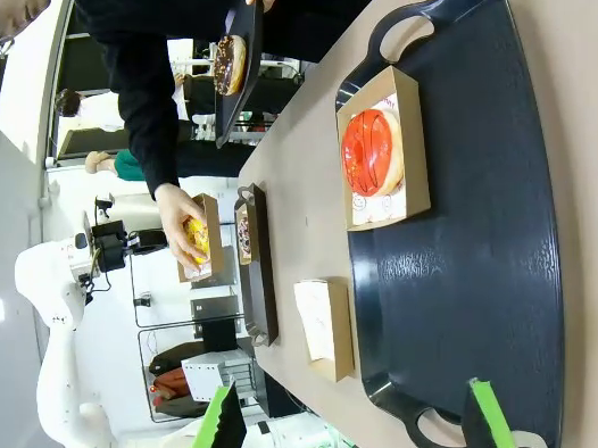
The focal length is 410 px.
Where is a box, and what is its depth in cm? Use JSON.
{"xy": [323, 306], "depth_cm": 61.4}
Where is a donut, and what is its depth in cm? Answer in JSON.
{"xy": [371, 141], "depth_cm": 39.4}
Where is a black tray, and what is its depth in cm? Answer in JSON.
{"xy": [459, 291], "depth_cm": 34.6}
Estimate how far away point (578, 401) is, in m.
0.24
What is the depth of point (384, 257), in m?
0.46
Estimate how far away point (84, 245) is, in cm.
63.9
